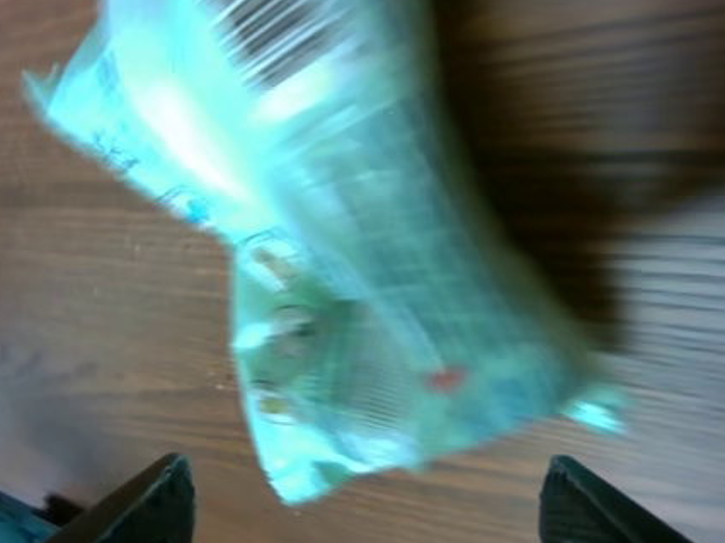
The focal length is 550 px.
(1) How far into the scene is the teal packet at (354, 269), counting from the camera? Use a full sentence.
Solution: The teal packet at (354, 269) sits 9.8 cm from the camera.
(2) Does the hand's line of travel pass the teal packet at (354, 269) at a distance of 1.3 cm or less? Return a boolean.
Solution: False
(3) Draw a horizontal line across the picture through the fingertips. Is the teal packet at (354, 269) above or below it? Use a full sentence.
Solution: The teal packet at (354, 269) appears above the fingertips in the picture.
